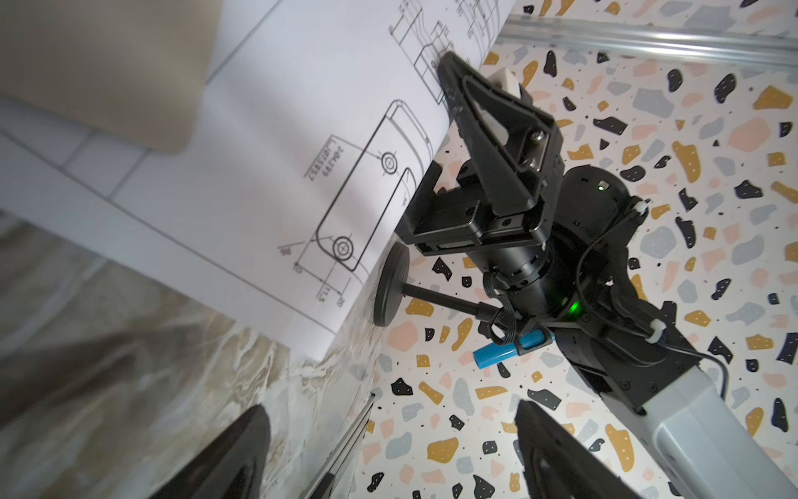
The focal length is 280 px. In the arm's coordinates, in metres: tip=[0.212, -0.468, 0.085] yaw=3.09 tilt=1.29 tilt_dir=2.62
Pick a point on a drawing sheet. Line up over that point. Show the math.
Drawing sheet: at (259, 221)
Where the gripper would land: (208, 356)
Gap right in the picture ≈ 0.033 m
Gap up in the picture ≈ 0.042 m
Picture right, in the arm's axes = (cos(yaw), sin(yaw)) = (cos(3.09), sin(3.09)) = (-0.999, 0.052)
Picture up, in the arm's axes = (-sin(yaw), cos(yaw)) = (-0.052, -0.999)
Move = gap right · picture right + gap up · picture up = 0.033 · (-0.999, 0.052) + 0.042 · (-0.052, -0.999) = (-0.035, -0.040) m
Goal = tip + move = (0.212, -0.468) + (-0.035, -0.040) = (0.177, -0.508) m
Distance to move = √((-0.035)² + (-0.040)²) = 0.053 m
Lined up before the move (within 0.02 m)? 0.053 ≥ 0.02, so no
